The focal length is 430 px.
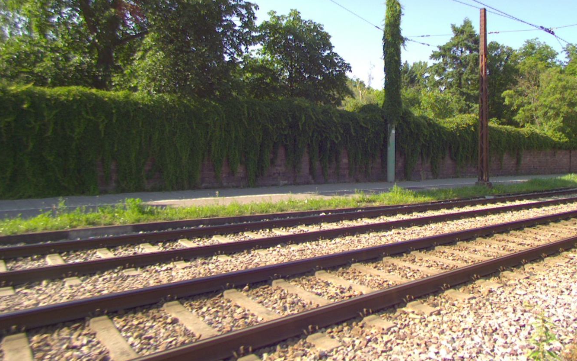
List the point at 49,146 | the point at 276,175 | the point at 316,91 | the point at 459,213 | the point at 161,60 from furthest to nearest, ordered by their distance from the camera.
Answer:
the point at 316,91 > the point at 276,175 > the point at 161,60 > the point at 49,146 > the point at 459,213

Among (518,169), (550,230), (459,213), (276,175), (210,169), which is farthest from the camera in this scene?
(518,169)

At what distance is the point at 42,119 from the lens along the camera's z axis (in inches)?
468

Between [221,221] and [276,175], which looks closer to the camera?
[221,221]

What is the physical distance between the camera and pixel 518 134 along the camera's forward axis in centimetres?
2775

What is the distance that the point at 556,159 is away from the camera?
32.8m

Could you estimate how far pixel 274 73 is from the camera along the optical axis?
21.4 meters

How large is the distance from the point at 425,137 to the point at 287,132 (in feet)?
29.2

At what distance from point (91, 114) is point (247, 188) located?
5481 mm

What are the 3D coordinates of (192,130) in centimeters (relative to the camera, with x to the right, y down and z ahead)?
(-315, -160, 1445)

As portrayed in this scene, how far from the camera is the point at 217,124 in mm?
14861

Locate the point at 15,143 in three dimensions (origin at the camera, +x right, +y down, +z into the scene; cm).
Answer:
(-701, -94, 1167)

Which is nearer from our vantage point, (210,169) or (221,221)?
(221,221)

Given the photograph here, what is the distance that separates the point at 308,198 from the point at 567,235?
242 inches

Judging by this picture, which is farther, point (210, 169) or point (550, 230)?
point (210, 169)

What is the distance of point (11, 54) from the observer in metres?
15.1

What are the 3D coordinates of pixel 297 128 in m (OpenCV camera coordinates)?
(0.36, -1.98, 16.98)

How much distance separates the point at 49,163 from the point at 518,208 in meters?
13.1

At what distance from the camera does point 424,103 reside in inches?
1218

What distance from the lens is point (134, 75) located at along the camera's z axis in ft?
44.8

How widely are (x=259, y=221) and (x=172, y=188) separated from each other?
640 cm

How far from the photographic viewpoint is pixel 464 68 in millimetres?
57159

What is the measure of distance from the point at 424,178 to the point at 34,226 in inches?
737
